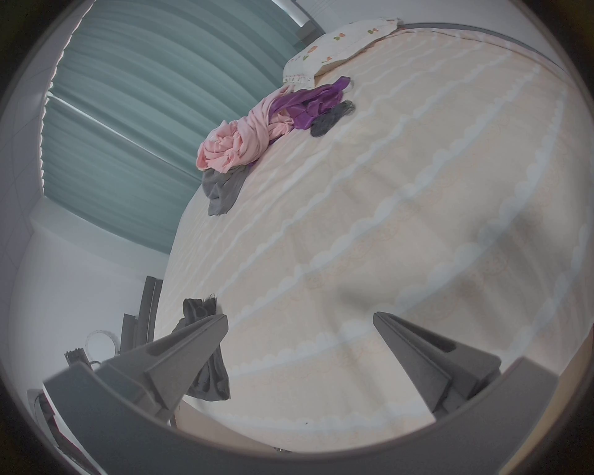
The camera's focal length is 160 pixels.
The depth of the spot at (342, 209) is 0.17 meters.
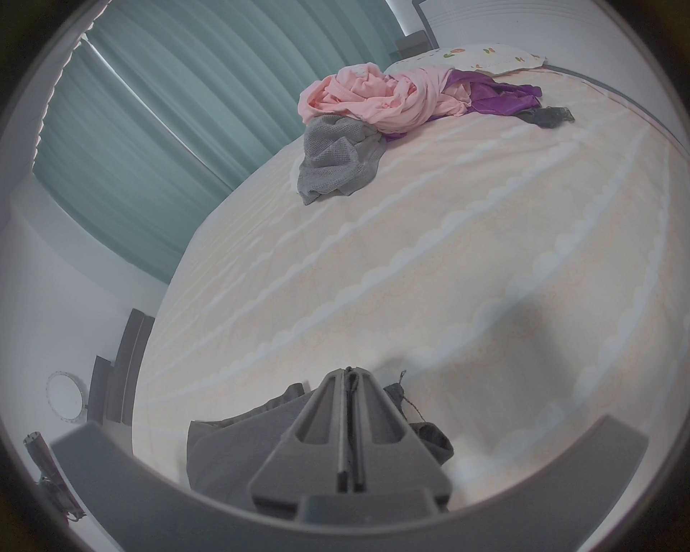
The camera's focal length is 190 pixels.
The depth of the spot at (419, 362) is 0.11 meters.
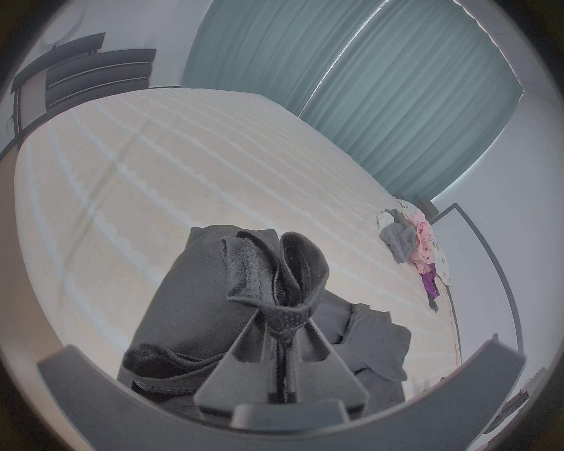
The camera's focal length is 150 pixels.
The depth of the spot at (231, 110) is 0.48 meters.
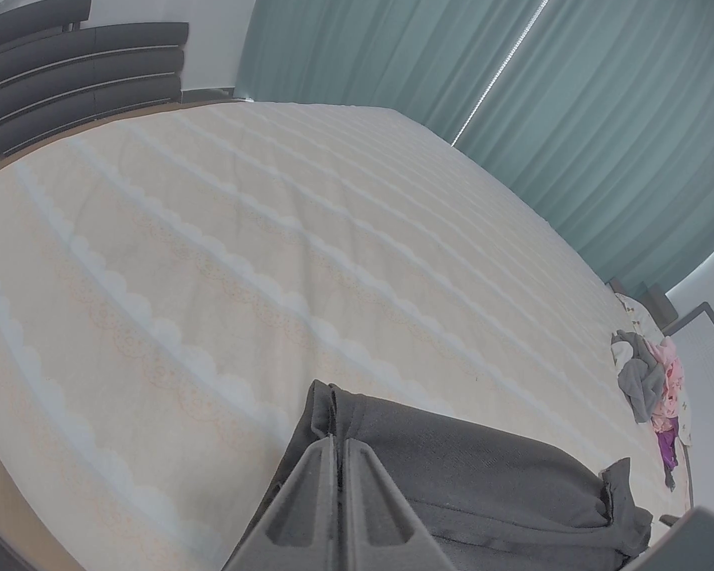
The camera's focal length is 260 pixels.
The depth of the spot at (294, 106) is 0.56 meters.
